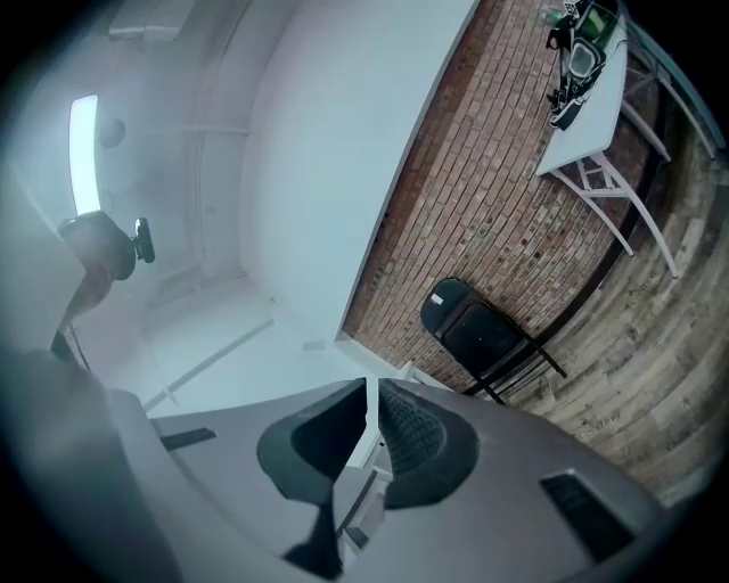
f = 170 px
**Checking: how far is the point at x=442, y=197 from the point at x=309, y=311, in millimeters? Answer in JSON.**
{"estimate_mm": 1458}

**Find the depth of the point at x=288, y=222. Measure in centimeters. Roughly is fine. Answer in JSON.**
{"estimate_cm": 128}

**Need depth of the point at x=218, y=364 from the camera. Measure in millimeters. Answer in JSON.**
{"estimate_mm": 1176}

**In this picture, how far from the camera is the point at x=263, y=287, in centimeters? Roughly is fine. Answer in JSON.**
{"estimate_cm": 192}

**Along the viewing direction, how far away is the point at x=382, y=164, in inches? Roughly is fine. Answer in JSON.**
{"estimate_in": 31}

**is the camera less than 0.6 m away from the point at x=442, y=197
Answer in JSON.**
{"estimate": false}

